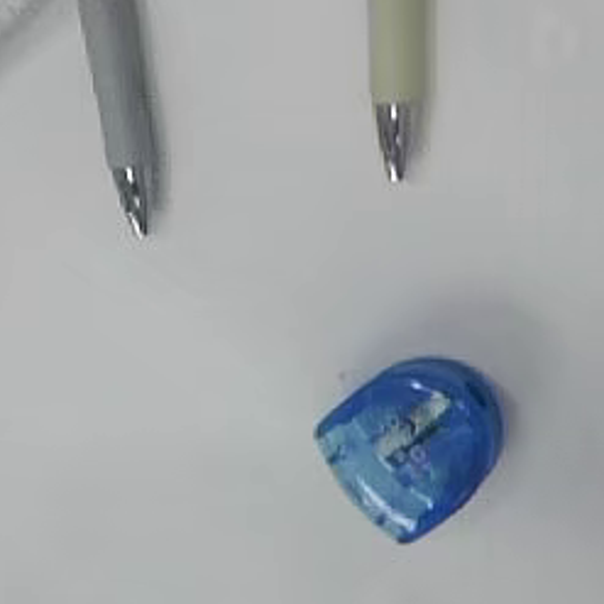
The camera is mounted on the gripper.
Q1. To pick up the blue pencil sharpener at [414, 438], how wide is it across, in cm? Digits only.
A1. 4.1

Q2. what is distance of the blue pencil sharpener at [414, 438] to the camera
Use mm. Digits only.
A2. 271

